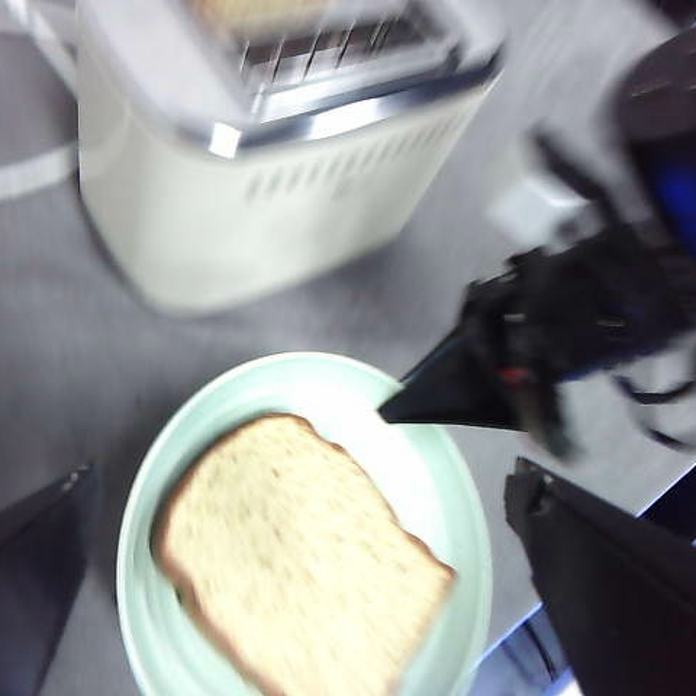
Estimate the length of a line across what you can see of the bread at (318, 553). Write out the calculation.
True size ≈ 10.1 cm
Edges: (217, 645), (382, 496)
Apparent size = √((382 - 217)² + (645 - 496)²) = 222 px
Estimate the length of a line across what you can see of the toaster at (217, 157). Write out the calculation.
True size ≈ 24.8 cm
Edges: (80, 157), (445, 157)
Apparent size = 445 - 80 = 365 px
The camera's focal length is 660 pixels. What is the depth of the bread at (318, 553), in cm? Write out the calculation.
Distance from the camera = focal length · true size / apparent size = 660 · 10.1 / 222 = 30.0 cm
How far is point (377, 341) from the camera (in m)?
0.518
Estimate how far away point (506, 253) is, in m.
0.602
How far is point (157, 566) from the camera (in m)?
0.298
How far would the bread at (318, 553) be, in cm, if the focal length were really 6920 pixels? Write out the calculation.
Distance from the camera = focal length · true size / apparent size = 6920 · 10.1 / 222 = 314.8 cm
